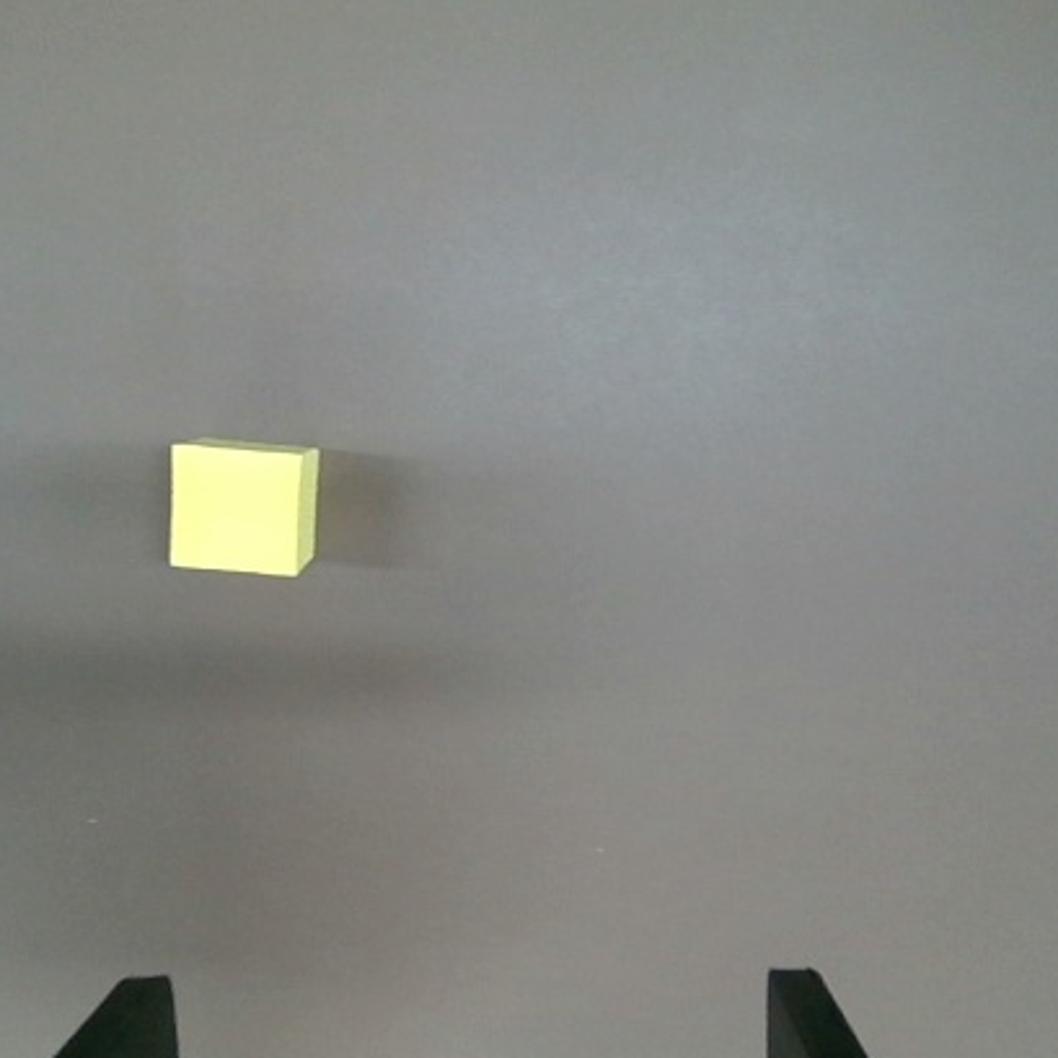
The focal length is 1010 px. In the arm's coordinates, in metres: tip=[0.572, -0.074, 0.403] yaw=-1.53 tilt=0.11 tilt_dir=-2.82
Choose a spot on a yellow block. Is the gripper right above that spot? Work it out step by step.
Yellow block: pixel (241, 497)
Where the gripper would land: (488, 570)
Error right in the picture ≈ -0.118 m
Error up in the picture ≈ 0.048 m
Picture right, in the arm's axes = (cos(yaw), sin(yaw)) = (cos(-1.53), sin(-1.53)) = (0.041, -0.999)
Picture up, in the arm's axes = (-sin(yaw), cos(yaw)) = (0.999, 0.041)
Move = error right · picture right + error up · picture up = -0.118 · (0.041, -0.999) + 0.048 · (0.999, 0.041) = (0.043, 0.120) m
Target = tip + move = (0.572, -0.074) + (0.043, 0.120) = (0.615, 0.046) m
Distance to move = √(0.043² + 0.120²) = 0.127 m
Lined up (within 0.02 m)? 0.127 ≥ 0.02, so no
